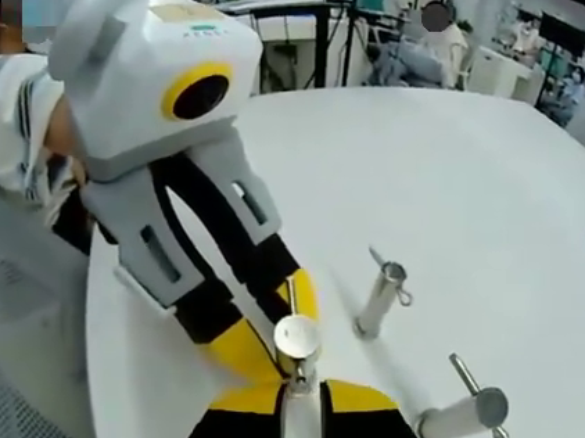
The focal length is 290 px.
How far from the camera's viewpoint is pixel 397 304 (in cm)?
19.2

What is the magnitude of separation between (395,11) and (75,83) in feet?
13.52

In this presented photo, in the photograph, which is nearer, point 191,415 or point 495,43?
point 191,415

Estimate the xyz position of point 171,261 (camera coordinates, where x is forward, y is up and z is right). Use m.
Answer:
(0.112, -0.016, -0.049)

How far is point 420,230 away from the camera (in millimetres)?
246

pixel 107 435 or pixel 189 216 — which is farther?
pixel 189 216

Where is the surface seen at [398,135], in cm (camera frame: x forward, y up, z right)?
(38.1, 11.9, 14.6)

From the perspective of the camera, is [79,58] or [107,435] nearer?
[79,58]

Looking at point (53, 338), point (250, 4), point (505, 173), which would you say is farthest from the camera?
point (250, 4)

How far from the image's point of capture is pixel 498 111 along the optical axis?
0.56 metres

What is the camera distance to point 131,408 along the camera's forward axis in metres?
0.13

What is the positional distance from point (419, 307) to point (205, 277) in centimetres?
15.1

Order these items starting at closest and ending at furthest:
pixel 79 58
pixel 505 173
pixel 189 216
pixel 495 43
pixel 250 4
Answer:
pixel 79 58 → pixel 189 216 → pixel 505 173 → pixel 250 4 → pixel 495 43

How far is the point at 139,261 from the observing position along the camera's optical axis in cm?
10.4

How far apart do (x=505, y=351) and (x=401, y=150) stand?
0.868 ft

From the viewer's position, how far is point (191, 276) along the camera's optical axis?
0.11 metres

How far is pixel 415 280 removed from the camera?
0.680 ft

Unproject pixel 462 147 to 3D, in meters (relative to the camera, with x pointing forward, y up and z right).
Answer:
(0.375, 0.112, 0.248)

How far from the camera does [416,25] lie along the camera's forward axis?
76.15 inches

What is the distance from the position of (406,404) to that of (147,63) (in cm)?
20.2

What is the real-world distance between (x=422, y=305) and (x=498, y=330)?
0.227 feet

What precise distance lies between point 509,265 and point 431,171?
0.478 feet

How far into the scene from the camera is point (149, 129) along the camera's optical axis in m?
0.09
